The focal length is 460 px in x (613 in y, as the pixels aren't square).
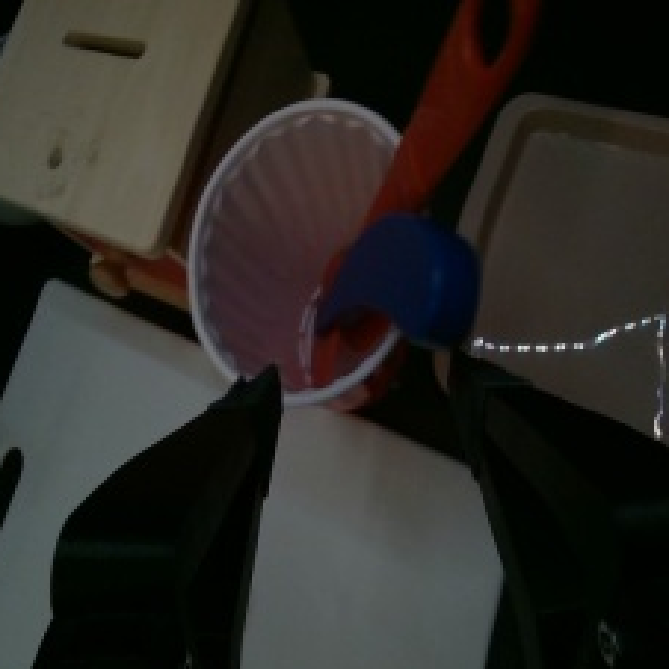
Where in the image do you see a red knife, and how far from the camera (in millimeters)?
(466, 81), 129 millimeters

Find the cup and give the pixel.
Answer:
(294, 232)

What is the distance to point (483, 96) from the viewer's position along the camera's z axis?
12.6cm

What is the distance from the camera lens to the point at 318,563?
0.841 feet

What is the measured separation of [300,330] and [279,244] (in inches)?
1.72

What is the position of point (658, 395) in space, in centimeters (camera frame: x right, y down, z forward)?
(16.6, 2.3, 23.1)

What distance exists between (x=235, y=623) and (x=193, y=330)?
0.765 feet

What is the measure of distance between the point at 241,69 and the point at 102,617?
22.3 cm

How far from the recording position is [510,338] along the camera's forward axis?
0.260 metres

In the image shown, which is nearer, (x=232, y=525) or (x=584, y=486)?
(x=584, y=486)

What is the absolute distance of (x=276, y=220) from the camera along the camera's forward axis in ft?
0.762

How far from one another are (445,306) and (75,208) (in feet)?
0.631

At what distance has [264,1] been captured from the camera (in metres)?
0.251

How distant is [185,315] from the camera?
32.2 centimetres

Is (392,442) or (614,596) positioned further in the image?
(392,442)

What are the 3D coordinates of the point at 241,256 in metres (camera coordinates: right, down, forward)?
(-0.045, -0.028, 0.225)

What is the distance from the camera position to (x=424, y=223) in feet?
0.427

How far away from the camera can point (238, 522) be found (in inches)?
4.46

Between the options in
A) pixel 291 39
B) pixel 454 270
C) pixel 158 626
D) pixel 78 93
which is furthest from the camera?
pixel 291 39

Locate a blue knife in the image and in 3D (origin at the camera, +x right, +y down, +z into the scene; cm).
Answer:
(409, 276), at (2.2, -1.2, 13.2)
